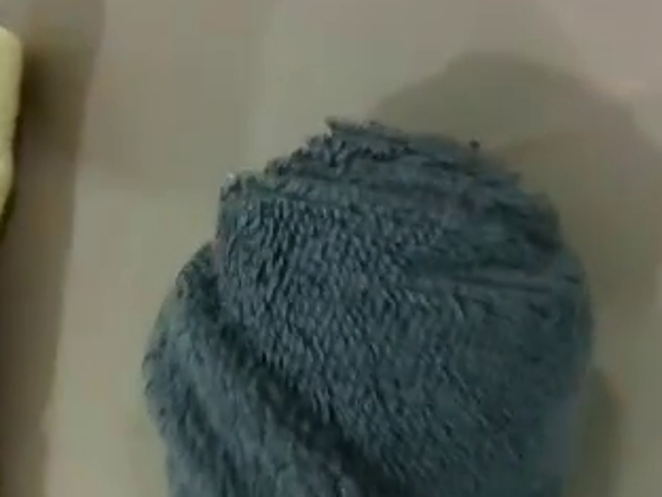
* **real distance the point at column 79, row 330 to the point at column 221, row 106:** 78 mm
* **closer to camera (the grey towel seen at column 369, row 445 vs the point at column 531, row 174):** the grey towel seen at column 369, row 445
* **the point at column 292, row 472 or the point at column 221, row 106 in front:** the point at column 292, row 472
